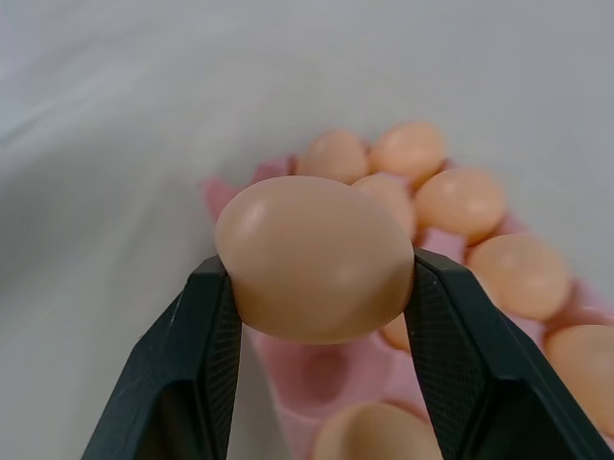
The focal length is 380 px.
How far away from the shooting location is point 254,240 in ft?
0.274

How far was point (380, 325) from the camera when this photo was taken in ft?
0.286

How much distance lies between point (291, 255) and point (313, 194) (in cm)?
1.8

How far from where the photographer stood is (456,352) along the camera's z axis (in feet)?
0.213

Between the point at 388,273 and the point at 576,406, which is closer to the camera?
the point at 576,406

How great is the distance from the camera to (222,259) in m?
0.086

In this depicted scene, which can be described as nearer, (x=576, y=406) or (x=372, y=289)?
(x=576, y=406)

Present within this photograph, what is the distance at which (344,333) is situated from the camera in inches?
3.30

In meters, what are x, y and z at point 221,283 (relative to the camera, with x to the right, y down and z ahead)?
(-0.016, 0.011, 0.076)

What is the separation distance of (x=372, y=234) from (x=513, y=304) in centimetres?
10.7

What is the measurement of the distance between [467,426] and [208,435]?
44 mm

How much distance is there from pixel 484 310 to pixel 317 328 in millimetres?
34

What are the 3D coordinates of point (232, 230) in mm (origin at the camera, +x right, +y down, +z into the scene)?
(-16, 0, 87)

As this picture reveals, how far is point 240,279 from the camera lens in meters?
0.082

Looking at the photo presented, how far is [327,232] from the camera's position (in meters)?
0.084

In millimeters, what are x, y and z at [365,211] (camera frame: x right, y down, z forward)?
(15, -4, 91)

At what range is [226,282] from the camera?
0.257ft

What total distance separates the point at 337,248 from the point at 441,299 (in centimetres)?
2.4

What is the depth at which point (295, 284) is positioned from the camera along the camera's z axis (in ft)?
0.264

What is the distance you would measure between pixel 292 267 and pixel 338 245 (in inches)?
0.44

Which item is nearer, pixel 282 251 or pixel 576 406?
pixel 576 406
